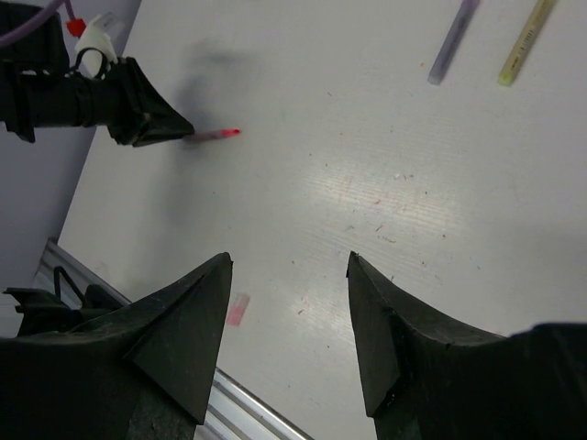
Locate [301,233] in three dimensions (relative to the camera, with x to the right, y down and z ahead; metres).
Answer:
(0.001, 0.018, 0.413)

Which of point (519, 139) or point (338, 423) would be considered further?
point (338, 423)

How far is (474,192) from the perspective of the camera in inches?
12.82

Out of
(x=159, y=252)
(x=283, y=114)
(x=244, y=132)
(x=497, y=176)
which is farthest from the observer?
(x=159, y=252)

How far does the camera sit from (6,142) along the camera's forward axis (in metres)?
0.617

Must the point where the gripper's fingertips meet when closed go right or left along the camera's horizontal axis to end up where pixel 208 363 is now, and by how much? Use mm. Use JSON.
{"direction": "left", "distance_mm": 24}

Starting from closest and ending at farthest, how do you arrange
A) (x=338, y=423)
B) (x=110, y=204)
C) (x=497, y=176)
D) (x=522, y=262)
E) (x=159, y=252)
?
(x=522, y=262), (x=497, y=176), (x=338, y=423), (x=159, y=252), (x=110, y=204)

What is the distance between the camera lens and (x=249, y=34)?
51.8cm

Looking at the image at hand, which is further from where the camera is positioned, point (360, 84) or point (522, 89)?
point (360, 84)

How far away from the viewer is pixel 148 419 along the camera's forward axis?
7.4 centimetres

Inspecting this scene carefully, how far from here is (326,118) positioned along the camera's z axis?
1.387 ft

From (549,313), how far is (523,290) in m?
0.024

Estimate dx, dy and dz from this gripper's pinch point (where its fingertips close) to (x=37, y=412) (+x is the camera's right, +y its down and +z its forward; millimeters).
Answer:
(-29, 7, -102)

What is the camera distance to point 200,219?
0.502 meters

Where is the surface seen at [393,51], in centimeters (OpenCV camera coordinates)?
(10.2, -18.3, 39.4)

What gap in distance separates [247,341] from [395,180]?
0.251 metres

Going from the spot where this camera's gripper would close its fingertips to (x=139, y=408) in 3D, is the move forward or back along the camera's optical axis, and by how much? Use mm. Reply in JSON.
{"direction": "back", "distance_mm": 80}

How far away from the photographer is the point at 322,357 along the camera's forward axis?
1.223 feet

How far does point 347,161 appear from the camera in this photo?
399mm

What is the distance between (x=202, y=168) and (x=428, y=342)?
49.4cm

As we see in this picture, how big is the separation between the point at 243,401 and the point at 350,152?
30.9 cm

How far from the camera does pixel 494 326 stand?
29.9 centimetres

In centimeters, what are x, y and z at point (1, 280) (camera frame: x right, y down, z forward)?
(-56.1, 11.6, 66.7)

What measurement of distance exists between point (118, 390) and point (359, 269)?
83 mm

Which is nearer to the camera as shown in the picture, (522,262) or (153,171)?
(522,262)

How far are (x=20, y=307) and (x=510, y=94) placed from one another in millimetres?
572

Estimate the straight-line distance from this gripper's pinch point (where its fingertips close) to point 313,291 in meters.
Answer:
0.252
